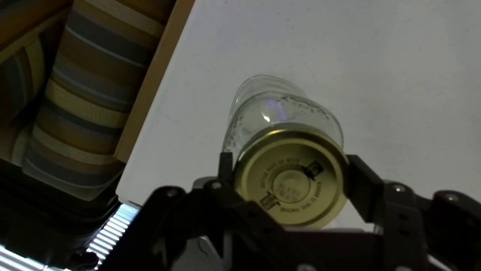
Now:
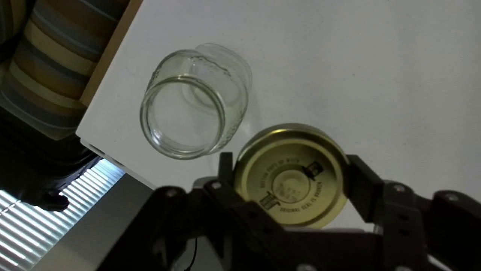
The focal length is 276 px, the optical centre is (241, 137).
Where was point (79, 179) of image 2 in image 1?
[103, 230]
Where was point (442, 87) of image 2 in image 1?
out of view
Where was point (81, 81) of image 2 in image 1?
[112, 134]
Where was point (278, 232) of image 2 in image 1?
on the gripper
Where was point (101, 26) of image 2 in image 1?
[128, 74]
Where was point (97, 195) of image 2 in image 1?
hidden
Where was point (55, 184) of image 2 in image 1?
[83, 242]
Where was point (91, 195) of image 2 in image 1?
hidden
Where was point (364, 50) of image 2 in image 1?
[427, 56]
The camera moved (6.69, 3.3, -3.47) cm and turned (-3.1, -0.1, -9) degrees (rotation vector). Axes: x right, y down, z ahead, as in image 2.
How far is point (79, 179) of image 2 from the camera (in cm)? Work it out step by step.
Same point in image 1: (103, 230)
Lens distortion: small
Without the rotation = (103, 230) rotated by (3.1, 0.1, 9) degrees = (94, 191)
Parallax in x = 94 - 79 = 15 px
Pixels from centre = 94 - 241 = -147 px
Depth = (focal length * move right - pixels from centre * move ahead) / parallax = (276 * 6.69 - (-147) * (-3.47)) / 15 = (1846.44 - 510.09) / 15 = 1336.35 / 15 = 89.1 cm
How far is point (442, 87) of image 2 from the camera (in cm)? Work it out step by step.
Same point in image 1: out of view, so can't triangulate
Depth by eye: about 33.3 cm
